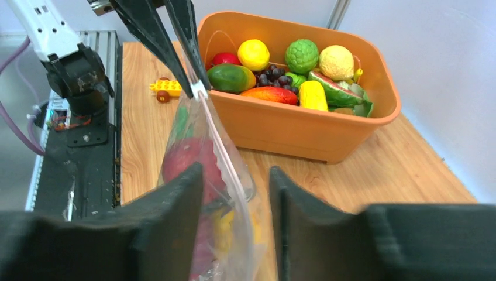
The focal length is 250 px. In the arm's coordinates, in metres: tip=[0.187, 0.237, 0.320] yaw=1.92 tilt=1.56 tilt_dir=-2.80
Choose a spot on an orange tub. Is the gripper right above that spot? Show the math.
Orange tub: at (272, 127)
Spot straight below the gripper: (207, 274)
Gap right in the image ≈ 0.086 m
Gap up in the image ≈ 0.211 m
Image right, in the arm's axes = (cos(yaw), sin(yaw)) = (cos(1.92), sin(1.92)) = (-0.342, 0.940)
Image up, in the arm's axes = (-sin(yaw), cos(yaw)) = (-0.940, -0.342)
Move = gap right × image right + gap up × image up = 0.086 × (-0.342, 0.940) + 0.211 × (-0.940, -0.342) = (-0.228, 0.009) m
Goal = tip + move = (0.187, 0.237) + (-0.228, 0.009) = (-0.041, 0.246) m
Length of the move = √((-0.228)² + 0.009²) = 0.228 m
Lined up (within 0.02 m)? 0.228 ≥ 0.02, so no
